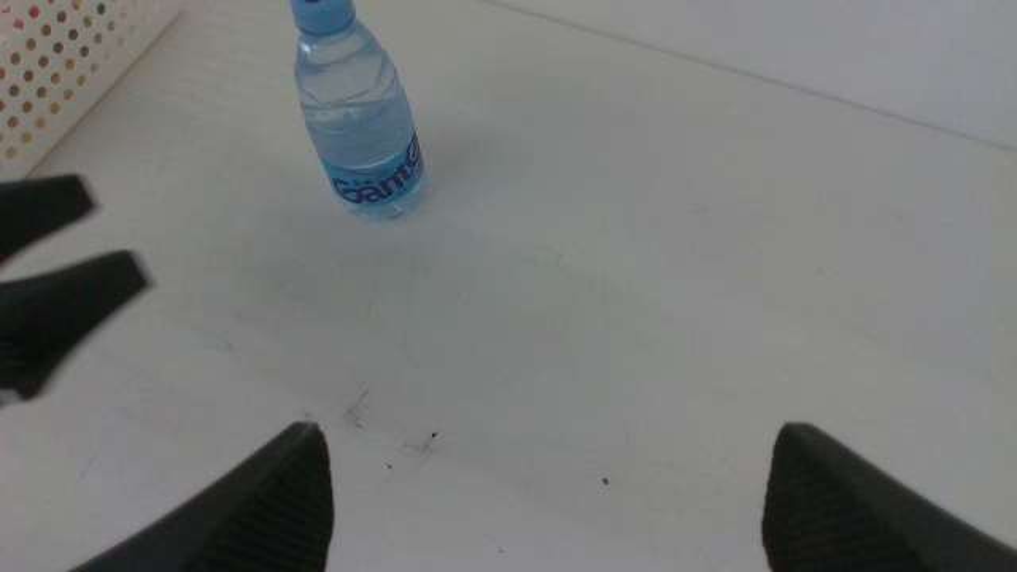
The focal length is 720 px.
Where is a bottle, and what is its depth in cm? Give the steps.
Pixel: (361, 119)
Opposite edges: (303, 120), (404, 91)
Size in pixels = sqrt((404 - 303)**2 + (120 - 91)**2) = 105 px
Actual size ~ 6.3 cm
Distance = focal length * actual size / size in pixels = 720 * 6.3 / 105 = 43.2 cm
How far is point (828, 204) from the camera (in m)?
0.509
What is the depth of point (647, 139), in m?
0.546
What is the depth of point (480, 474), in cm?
40.7
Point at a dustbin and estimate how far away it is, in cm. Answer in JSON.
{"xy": [65, 64], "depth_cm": 53.3}
